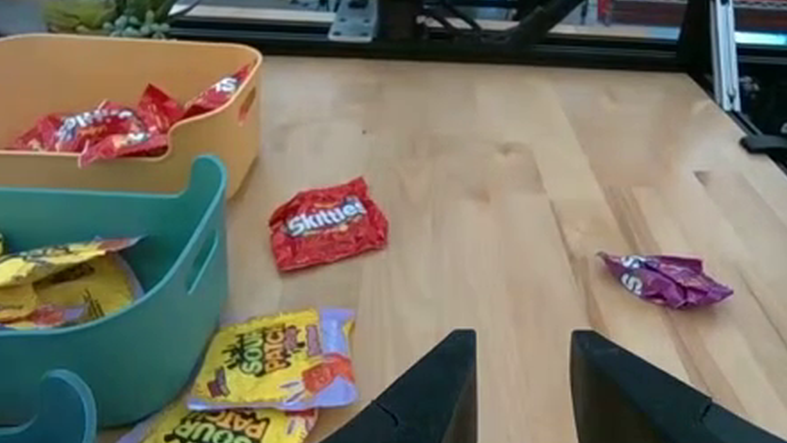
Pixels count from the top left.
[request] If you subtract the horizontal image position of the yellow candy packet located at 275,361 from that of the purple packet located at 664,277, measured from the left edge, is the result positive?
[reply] yes
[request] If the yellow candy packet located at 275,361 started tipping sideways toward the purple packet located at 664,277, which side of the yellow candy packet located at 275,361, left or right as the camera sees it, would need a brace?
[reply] right
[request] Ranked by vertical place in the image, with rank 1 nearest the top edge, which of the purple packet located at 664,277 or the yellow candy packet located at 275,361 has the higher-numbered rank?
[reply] the yellow candy packet
